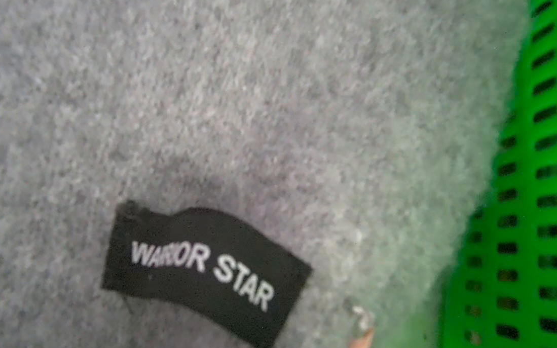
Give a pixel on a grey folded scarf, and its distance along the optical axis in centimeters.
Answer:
(105, 100), 8.4 centimeters

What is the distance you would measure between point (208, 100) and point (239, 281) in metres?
0.045

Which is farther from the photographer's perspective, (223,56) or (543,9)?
(543,9)

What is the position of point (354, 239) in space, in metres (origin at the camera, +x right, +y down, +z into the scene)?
(0.016, 0.014, 0.077)

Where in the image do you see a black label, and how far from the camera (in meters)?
(206, 274), 0.068 meters

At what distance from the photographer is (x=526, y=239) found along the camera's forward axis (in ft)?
0.327

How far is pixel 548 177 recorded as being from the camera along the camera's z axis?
9.9 cm

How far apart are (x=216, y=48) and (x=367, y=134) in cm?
4.3

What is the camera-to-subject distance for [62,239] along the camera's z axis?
78 mm

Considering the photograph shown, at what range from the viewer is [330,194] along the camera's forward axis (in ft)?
0.260

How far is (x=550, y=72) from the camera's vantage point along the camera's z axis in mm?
105

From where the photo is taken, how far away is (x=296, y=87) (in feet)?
0.298

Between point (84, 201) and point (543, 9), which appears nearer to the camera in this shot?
point (84, 201)

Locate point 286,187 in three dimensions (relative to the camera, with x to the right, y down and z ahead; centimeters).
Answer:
(0.1, 0.3, 8.0)

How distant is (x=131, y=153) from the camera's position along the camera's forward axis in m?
0.084

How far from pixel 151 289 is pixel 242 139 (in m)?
0.041

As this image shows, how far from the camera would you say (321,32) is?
0.312 ft
